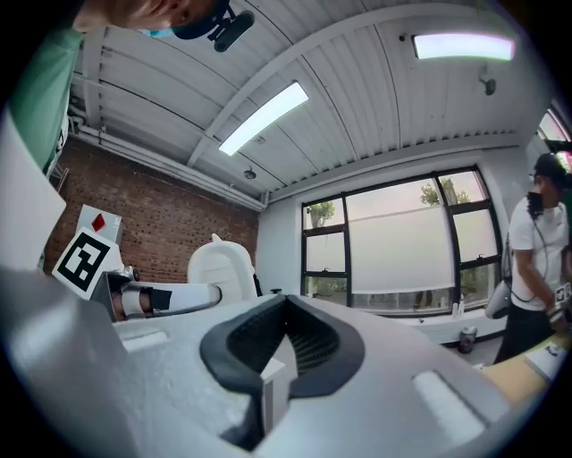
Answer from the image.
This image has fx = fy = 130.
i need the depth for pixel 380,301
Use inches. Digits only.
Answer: 65
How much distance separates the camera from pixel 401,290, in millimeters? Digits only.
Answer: 1494
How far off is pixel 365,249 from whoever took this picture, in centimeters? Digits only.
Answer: 194
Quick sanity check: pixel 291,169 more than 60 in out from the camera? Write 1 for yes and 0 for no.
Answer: 1
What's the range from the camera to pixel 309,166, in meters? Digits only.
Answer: 2.17
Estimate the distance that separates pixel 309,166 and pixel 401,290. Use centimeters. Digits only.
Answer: 243
